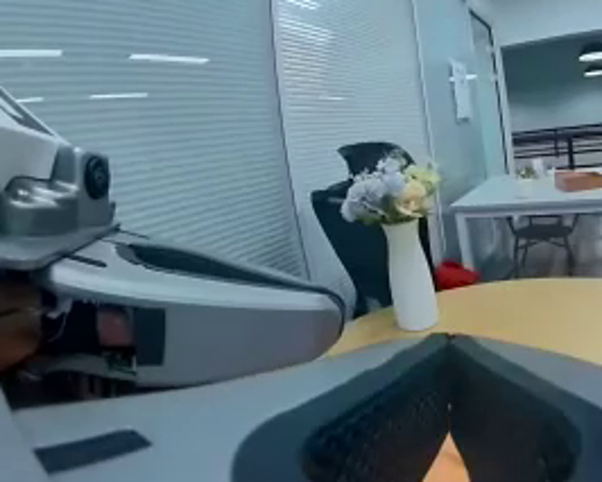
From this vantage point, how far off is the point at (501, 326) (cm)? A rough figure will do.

The depth is 59 centimetres.

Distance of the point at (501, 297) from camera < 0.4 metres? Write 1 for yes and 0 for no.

0

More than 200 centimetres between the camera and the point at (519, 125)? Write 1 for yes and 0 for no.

1

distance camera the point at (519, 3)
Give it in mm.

I'd estimate 2539 millimetres.

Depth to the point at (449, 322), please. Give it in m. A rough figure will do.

Close to 0.68 metres.

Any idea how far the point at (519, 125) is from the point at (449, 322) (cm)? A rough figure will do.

I'd say 399 centimetres.

